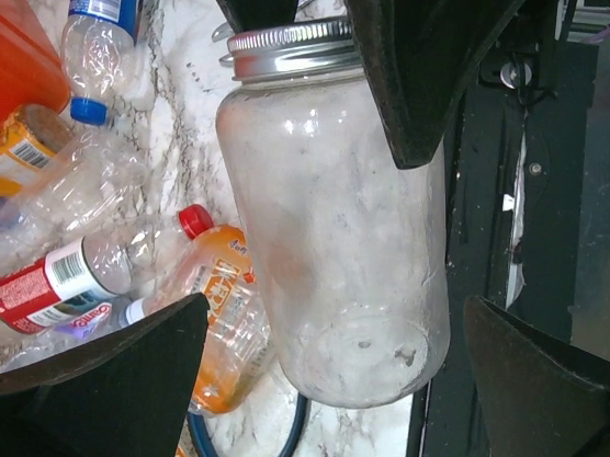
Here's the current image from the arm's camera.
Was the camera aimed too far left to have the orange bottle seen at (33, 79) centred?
No
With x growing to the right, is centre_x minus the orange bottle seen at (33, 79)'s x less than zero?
No
